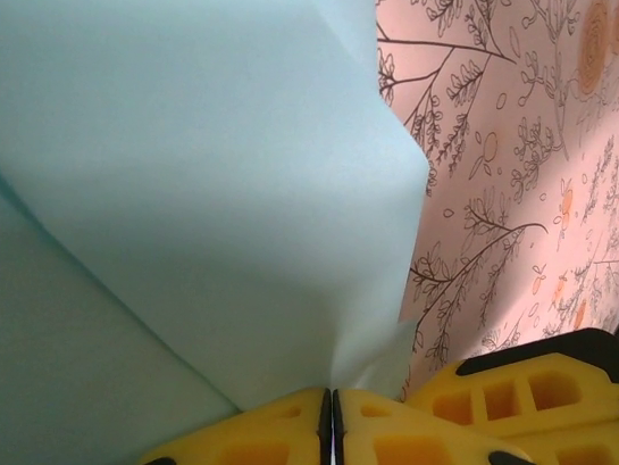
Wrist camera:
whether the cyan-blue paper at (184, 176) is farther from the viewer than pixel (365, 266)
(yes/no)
No.
